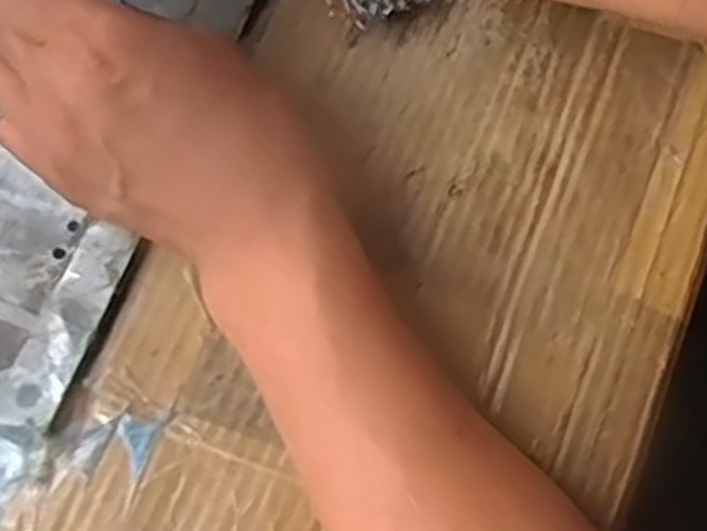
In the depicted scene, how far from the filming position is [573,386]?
358mm

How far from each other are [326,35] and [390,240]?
97mm

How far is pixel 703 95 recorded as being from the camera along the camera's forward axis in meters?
0.381

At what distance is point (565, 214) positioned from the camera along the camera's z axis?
1.236 ft

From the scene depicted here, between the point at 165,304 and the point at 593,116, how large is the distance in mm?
191

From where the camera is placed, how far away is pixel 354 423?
1.029 ft

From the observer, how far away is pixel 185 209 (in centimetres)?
34.8

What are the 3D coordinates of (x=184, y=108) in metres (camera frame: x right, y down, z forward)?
(-0.055, -0.053, 0.329)

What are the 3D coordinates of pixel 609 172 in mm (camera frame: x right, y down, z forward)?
(107, -39, 379)

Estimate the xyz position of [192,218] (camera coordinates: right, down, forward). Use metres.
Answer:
(-0.055, -0.017, 0.349)

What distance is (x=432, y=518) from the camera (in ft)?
0.969

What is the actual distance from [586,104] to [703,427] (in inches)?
6.97

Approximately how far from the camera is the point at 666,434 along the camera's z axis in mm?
447

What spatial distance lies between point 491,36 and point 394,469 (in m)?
0.197

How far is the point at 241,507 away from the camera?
14.35 inches

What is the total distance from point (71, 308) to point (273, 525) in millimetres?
115

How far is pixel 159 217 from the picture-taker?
356 millimetres
